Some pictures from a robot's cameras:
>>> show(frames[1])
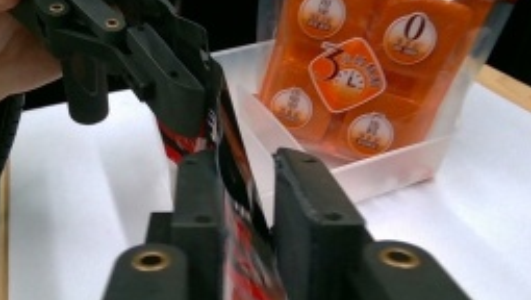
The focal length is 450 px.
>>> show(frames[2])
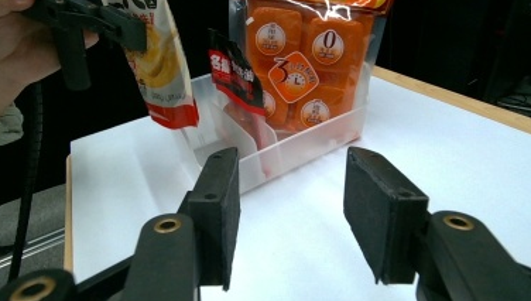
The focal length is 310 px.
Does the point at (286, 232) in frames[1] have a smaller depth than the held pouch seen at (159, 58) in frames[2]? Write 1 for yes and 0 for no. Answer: 1
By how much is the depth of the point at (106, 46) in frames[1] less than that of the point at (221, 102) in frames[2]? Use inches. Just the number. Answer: 9
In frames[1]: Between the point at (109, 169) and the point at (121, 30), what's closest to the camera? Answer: point at (121, 30)
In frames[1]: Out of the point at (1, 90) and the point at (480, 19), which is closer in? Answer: point at (1, 90)
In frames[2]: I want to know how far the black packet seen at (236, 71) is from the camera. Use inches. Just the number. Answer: 12
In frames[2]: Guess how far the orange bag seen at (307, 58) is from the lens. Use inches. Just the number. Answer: 14
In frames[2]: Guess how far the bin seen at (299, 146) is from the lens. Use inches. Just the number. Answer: 13
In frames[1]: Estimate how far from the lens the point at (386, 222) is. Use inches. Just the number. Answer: 14
